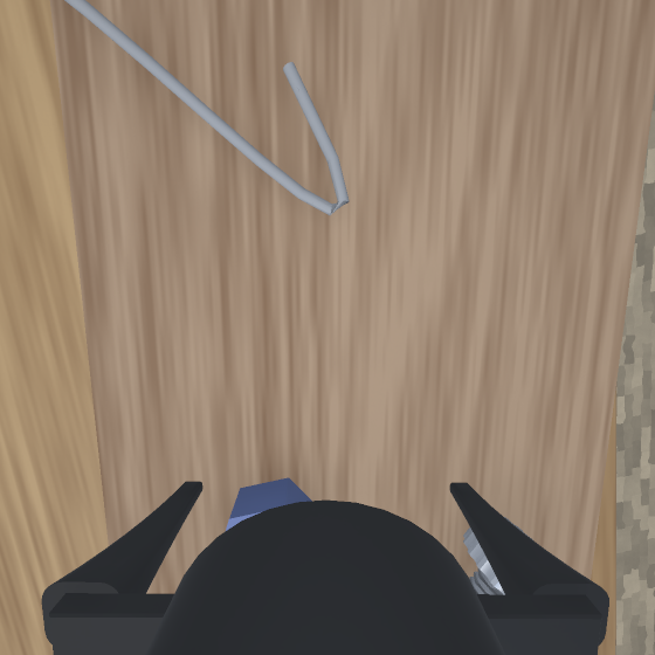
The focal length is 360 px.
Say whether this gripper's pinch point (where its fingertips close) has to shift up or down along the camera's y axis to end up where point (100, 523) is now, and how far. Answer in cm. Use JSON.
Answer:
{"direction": "down", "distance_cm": 2.7}

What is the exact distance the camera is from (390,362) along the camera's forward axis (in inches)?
6.01

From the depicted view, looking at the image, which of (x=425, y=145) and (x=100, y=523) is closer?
(x=425, y=145)

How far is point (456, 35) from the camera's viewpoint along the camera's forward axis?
13.4 centimetres

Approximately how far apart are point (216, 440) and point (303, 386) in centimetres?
4.5

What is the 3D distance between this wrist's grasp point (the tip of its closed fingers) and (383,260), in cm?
9.2

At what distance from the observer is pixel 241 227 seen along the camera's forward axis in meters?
0.142

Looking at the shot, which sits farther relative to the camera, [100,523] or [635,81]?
[100,523]

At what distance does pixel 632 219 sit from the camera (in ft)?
0.480

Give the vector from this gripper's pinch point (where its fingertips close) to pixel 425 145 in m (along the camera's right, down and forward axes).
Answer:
(0.039, -0.132, 0.003)

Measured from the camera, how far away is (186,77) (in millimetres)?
133

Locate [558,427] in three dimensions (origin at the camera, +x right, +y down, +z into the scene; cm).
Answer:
(10.3, 4.5, 16.0)

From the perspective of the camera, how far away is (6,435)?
15.3 centimetres

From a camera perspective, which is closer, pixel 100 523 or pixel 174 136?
pixel 174 136

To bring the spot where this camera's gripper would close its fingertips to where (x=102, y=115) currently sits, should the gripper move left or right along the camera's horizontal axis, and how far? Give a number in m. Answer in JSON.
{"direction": "left", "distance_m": 0.084}

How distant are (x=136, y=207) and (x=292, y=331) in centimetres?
7.8

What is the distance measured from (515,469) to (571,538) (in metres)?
0.046

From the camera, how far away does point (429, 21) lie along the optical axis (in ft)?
0.436

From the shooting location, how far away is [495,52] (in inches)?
5.32

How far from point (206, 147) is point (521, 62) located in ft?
0.407

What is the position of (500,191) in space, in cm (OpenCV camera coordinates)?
(6.9, -5.4, 14.3)

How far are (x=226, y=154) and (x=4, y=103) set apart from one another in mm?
83

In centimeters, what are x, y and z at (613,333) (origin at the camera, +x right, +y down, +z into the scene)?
(12.3, 0.3, 15.4)

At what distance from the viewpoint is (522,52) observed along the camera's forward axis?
13.5 centimetres
